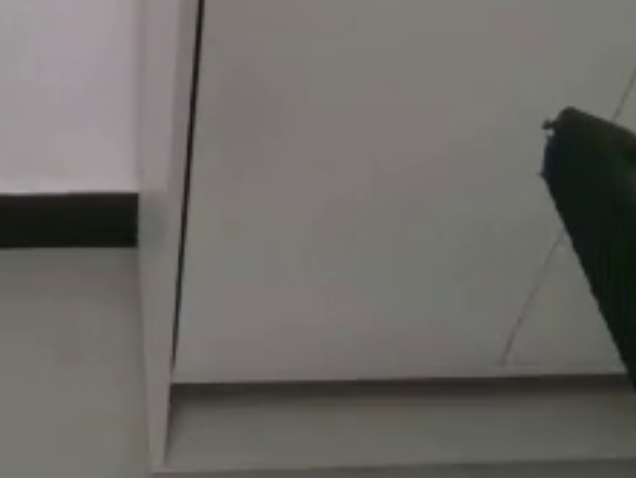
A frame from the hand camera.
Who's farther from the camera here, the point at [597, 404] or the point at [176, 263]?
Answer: The point at [597, 404].
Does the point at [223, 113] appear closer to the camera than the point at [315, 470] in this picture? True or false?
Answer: True.
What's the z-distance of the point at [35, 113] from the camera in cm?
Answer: 67.3 cm.
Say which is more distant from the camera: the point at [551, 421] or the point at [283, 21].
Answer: The point at [551, 421].
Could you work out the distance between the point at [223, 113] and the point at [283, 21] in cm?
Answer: 5.4 cm.
